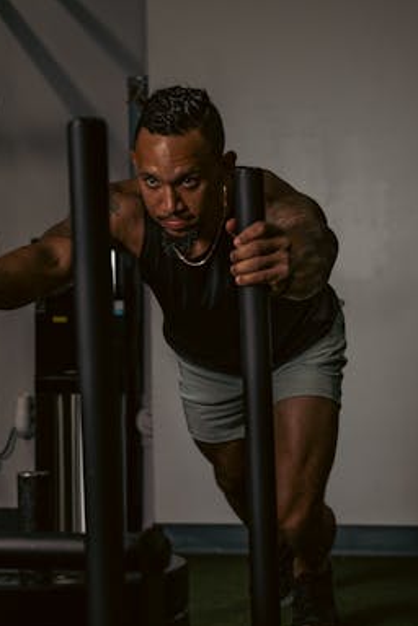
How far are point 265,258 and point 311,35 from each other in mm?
2807

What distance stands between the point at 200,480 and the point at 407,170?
1201 millimetres

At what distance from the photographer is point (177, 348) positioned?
307 cm

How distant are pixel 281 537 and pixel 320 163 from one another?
170cm

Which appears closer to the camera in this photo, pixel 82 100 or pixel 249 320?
pixel 249 320

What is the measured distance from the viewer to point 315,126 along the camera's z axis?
15.1ft

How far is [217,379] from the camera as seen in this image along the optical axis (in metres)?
3.08

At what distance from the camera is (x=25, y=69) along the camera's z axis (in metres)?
5.18

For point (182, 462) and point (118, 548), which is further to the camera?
point (182, 462)

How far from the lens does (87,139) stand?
146 cm

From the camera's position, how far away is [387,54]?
454 cm

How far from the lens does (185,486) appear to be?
4.66m

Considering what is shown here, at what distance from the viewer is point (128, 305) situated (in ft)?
14.9

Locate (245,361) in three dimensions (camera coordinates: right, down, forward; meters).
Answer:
(0.05, 0.07, 1.94)

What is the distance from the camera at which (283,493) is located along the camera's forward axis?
302 centimetres

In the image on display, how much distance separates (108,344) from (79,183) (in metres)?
0.17

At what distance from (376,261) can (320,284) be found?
1.96m

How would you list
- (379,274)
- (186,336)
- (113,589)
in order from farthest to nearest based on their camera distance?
(379,274) → (186,336) → (113,589)

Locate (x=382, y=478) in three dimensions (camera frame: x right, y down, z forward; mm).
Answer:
(559, 533, 4529)

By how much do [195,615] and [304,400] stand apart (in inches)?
29.5

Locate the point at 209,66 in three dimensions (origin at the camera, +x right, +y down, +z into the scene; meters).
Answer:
(0.00, -0.80, 4.65)

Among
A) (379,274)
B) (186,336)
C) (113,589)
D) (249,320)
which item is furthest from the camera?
(379,274)

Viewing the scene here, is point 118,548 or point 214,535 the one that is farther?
point 214,535
